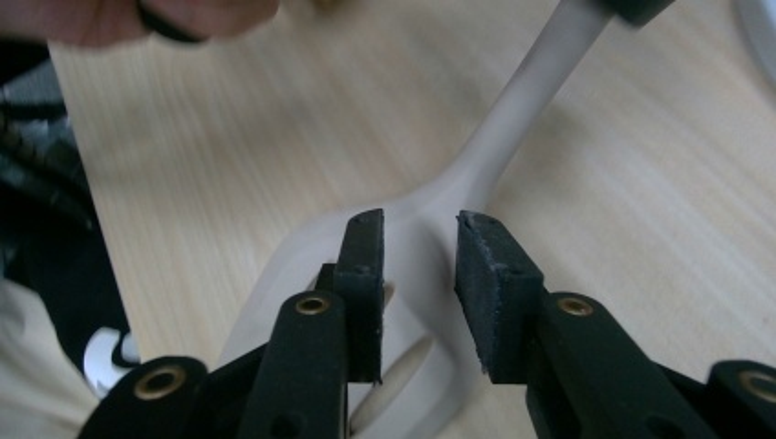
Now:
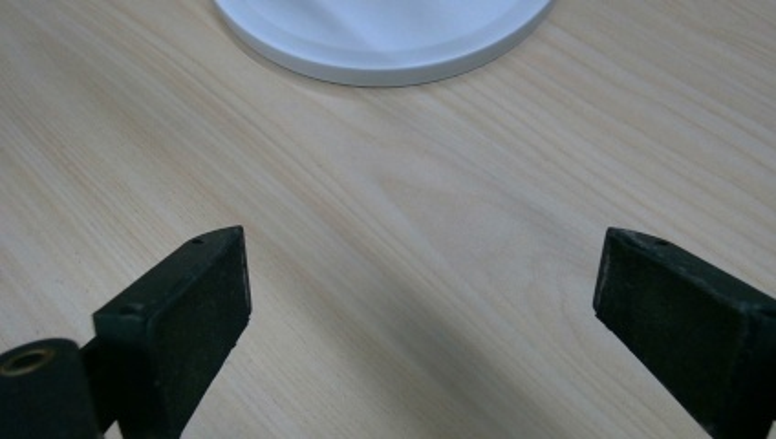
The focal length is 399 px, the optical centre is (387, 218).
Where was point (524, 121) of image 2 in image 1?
out of view
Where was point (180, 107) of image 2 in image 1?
[703, 227]
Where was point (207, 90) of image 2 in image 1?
[752, 209]
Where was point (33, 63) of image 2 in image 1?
[474, 111]
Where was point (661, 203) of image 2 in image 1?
out of view
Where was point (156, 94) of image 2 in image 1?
[659, 196]
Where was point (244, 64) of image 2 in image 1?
out of view
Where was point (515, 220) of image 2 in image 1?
out of view
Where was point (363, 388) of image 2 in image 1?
out of view
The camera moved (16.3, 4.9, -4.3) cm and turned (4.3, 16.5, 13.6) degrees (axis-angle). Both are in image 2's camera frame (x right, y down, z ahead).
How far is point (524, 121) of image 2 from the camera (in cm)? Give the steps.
In image 1: out of view, so can't triangulate
Estimated depth ≈ 18.7 cm
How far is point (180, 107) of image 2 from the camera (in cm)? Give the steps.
In image 1: (703, 227)
Lens distortion: small
Corrected for the turn = (703, 227) rotated by (-4.3, -16.5, -13.6) degrees = (545, 202)
Shift in x = 545 - 180 = 365 px
Pixels from centre = 545 - 387 = 158 px
Depth = (focal length · move right - pixels from centre · move ahead) / shift = (399 · 16.3 - 158 · (-4.3)) / 365 = (6503.7 - (-679.4)) / 365 = 7183.1 / 365 = 19.7 cm
